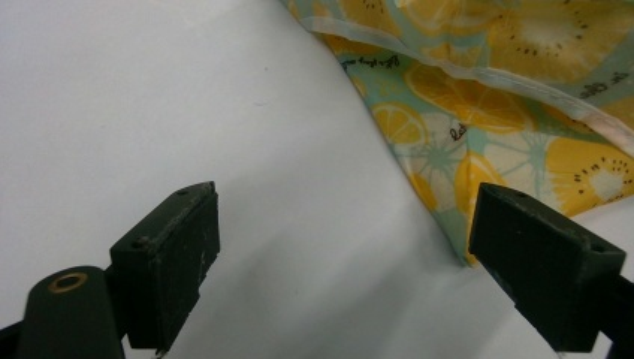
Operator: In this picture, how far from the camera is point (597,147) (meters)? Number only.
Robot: 0.122
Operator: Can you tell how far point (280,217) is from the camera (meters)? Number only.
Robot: 0.126
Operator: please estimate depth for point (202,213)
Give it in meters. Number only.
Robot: 0.083
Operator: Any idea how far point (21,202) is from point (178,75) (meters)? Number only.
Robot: 0.083
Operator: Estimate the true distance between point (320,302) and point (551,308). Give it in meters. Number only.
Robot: 0.067
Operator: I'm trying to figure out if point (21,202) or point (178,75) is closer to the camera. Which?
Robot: point (21,202)
